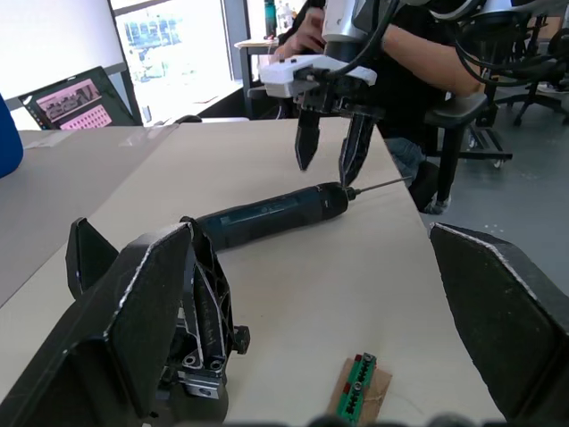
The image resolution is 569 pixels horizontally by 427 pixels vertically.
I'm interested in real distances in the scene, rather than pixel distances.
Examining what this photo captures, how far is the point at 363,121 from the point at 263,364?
0.23m

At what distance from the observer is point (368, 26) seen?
1.044 ft

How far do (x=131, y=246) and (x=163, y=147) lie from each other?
1.917 ft

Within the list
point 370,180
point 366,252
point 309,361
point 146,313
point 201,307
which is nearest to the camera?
point 146,313

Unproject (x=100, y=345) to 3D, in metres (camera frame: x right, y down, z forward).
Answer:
(-0.030, 0.022, 0.057)

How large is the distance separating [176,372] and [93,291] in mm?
126

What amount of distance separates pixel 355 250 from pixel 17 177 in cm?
54.9

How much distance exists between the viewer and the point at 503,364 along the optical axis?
7.1cm

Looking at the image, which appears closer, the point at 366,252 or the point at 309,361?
the point at 309,361

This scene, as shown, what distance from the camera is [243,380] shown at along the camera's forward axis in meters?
0.23

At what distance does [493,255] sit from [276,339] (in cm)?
20.8

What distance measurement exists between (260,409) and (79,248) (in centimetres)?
14.4

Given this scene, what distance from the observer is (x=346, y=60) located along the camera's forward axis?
0.33 meters

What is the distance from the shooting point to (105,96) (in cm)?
110.5

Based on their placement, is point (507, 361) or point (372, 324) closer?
point (507, 361)

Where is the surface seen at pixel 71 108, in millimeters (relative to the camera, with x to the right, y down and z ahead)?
(-596, -293, 970)

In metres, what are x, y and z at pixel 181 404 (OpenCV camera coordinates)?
(-0.051, 0.095, 0.174)

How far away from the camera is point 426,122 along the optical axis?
2.862ft

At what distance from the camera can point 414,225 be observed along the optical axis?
0.36m

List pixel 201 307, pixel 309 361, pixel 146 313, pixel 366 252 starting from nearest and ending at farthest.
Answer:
pixel 146 313, pixel 201 307, pixel 309 361, pixel 366 252

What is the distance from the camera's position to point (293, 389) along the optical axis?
0.740 feet

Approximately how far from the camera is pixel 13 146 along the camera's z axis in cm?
56.4

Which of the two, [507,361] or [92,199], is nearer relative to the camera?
[507,361]
